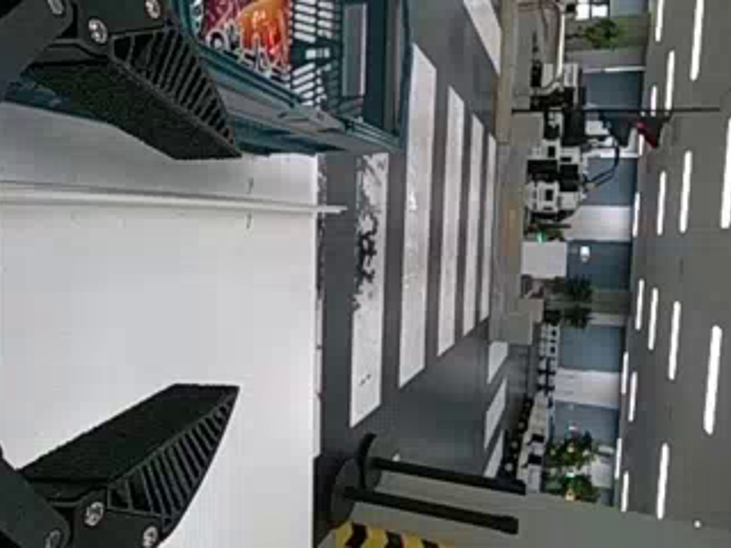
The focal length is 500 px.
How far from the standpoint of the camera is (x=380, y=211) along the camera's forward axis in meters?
2.796

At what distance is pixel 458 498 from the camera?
2.900 meters

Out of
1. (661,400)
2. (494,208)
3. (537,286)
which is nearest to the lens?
(494,208)

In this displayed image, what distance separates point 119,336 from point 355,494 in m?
2.331

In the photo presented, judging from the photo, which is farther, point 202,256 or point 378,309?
point 378,309

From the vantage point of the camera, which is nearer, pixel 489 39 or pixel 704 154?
pixel 489 39

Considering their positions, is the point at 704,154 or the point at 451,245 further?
the point at 704,154

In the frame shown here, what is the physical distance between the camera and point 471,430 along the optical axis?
5864 mm

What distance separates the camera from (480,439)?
21.291 feet

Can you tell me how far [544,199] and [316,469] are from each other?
24.806 feet

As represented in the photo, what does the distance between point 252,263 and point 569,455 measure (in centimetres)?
1088.8

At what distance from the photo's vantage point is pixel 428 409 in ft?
13.161

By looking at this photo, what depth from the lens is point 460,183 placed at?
4472 millimetres

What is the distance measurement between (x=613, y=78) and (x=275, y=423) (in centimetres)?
1466.0

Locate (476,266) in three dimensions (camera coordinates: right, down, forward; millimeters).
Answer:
(1230, -90, 5393)

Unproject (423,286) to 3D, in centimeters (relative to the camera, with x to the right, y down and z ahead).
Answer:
(43.8, 9.2, 365.2)

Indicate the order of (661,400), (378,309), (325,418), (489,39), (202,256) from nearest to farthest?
1. (202,256)
2. (325,418)
3. (378,309)
4. (489,39)
5. (661,400)

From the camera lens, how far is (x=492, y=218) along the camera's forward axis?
6.115m

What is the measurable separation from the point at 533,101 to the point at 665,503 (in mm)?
6345

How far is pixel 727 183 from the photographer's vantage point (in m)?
5.211

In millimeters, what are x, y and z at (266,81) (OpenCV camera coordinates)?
(-54, -106, 275)

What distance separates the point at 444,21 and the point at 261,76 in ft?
12.983

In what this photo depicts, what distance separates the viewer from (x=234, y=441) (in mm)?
526
